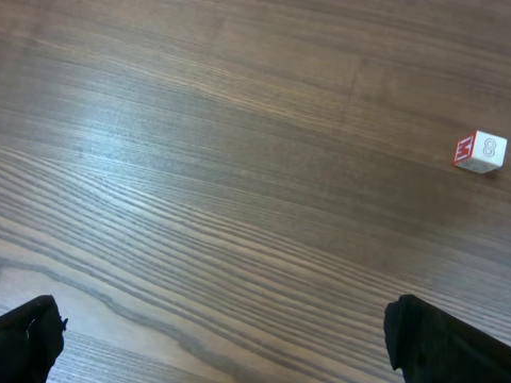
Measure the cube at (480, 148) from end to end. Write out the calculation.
True size ≈ 4.0 cm
Edges: (475, 171), (485, 132)
Size in the image = √((485 - 475)² + (171 - 132)²) = 40 px
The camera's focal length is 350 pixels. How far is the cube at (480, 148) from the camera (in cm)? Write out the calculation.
Depth = focal length · true size / size in the image = 350 · 4.0 / 40 = 35.0 cm
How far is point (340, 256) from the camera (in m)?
0.343
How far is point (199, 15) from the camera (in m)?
0.400
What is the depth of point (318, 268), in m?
0.341
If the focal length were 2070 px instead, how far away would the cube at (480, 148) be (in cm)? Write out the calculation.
Depth = focal length · true size / size in the image = 2070 · 4.0 / 40 = 207.0 cm
